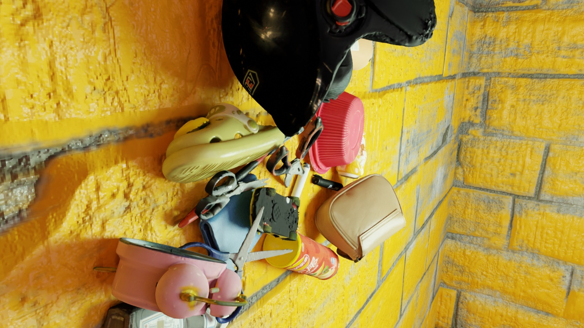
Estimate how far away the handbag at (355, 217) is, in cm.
91.5
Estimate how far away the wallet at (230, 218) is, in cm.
61.6
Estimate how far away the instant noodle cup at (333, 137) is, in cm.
84.3
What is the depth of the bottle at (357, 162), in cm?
94.3
